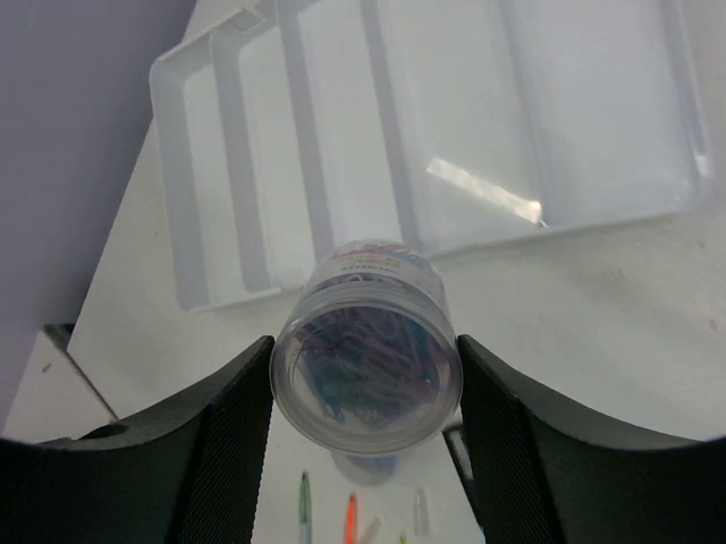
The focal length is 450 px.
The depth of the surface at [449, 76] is 348 millimeters.
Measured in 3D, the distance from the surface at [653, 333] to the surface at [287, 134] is 346 millimeters.
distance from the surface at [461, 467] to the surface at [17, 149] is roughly 559 millimeters
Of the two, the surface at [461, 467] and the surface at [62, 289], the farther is the surface at [62, 289].
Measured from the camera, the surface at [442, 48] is 351 millimeters away.
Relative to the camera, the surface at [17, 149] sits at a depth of 484 millimeters.
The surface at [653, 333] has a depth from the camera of 289 millimeters.
